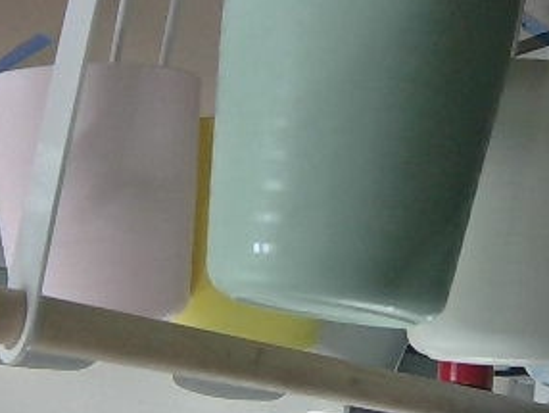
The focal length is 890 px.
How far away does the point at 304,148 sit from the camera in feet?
0.616

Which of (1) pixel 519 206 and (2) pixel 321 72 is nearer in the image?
(2) pixel 321 72

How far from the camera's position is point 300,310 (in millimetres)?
207

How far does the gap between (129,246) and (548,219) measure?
0.130 m

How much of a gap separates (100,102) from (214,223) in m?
0.096

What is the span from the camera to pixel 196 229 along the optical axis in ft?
1.072

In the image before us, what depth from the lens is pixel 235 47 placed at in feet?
0.675

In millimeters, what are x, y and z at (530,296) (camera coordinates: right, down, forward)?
(70, 25, 241)

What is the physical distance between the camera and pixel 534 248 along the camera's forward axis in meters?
0.241

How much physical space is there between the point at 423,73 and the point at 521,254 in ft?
0.250

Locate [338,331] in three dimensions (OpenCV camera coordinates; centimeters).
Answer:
(2.6, 5.1, 36.4)

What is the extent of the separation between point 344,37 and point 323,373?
0.125 metres

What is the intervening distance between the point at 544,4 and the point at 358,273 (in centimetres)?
23.7

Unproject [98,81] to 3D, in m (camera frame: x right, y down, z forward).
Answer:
(-0.055, -0.039, 0.283)

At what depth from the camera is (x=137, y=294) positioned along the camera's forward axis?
0.957 feet

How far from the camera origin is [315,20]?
0.190 metres

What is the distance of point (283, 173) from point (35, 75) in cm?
12.5

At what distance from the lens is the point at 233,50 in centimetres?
20.5

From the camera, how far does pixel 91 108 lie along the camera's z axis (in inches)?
11.14
